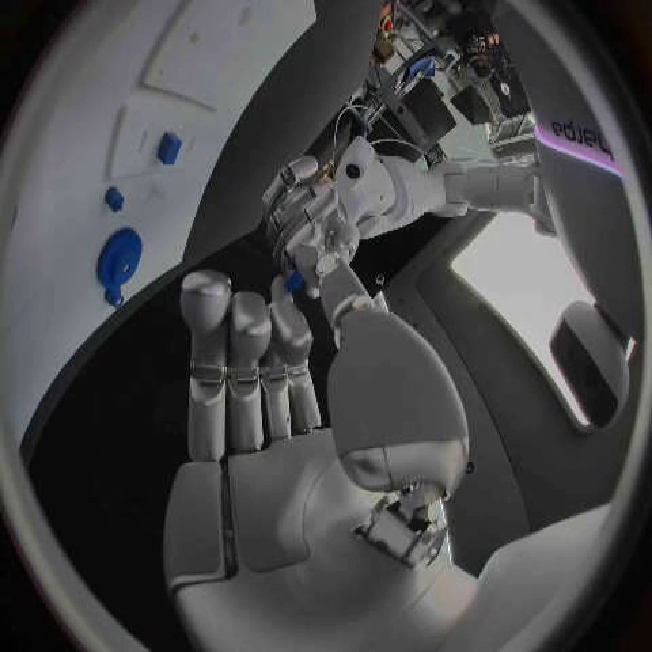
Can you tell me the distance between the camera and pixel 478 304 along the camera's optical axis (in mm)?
1519

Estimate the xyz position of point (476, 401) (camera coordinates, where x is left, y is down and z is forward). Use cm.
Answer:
(-137.2, 53.8, 123.3)

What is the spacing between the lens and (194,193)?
0.682 ft

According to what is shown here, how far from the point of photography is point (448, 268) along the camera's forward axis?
204.2 cm

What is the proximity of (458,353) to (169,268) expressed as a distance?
7.062ft

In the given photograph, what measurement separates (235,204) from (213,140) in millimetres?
221

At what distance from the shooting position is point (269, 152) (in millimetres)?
334

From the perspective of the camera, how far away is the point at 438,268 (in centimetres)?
222.7

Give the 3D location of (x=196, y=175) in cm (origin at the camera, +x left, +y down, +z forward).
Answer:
(17.0, -16.3, 18.3)

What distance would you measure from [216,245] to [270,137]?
26.0cm

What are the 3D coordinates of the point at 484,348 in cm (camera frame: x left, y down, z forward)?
(-153.6, 17.2, 132.5)

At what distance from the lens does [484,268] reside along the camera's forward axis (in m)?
1.519

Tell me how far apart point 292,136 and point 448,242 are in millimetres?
2710

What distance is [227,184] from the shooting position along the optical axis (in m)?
0.281

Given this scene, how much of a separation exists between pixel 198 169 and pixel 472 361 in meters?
2.068

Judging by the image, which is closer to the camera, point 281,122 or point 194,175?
point 194,175

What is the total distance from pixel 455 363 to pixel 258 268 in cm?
196.2

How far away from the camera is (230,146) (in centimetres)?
20.6

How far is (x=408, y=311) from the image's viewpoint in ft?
8.309
